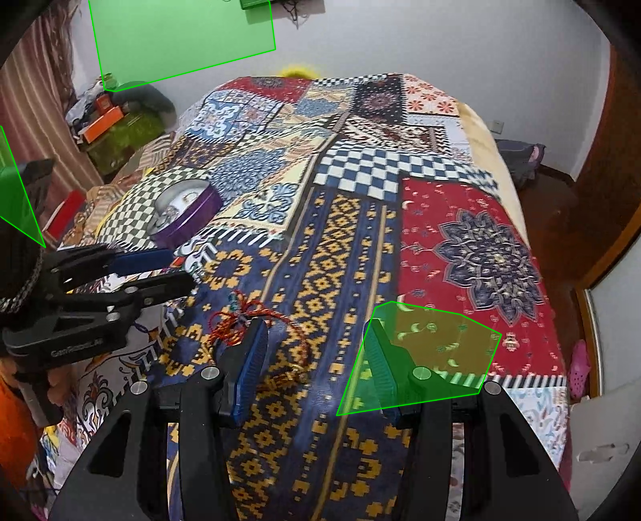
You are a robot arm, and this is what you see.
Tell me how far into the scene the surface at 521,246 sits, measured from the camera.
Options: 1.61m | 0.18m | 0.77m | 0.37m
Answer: 0.18m
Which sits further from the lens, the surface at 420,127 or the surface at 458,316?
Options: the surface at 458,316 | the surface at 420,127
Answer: the surface at 420,127
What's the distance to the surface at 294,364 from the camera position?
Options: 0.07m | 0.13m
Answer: 0.13m
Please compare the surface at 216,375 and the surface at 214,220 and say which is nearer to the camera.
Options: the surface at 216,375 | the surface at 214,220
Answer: the surface at 216,375
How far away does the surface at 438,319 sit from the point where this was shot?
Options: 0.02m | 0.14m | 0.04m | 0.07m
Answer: 0.14m
